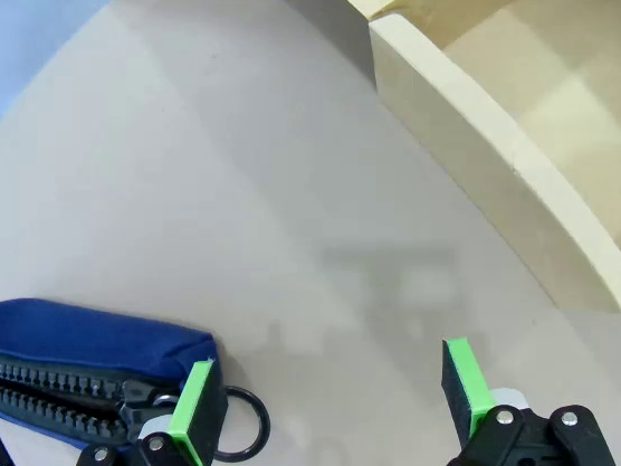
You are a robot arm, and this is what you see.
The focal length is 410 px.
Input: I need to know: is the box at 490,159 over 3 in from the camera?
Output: Yes.
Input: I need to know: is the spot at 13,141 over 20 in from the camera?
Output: No.
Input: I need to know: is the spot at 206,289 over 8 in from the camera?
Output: Yes.
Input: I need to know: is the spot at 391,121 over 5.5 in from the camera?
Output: Yes.
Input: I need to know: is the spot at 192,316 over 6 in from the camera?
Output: Yes.
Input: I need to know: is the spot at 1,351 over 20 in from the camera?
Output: No.
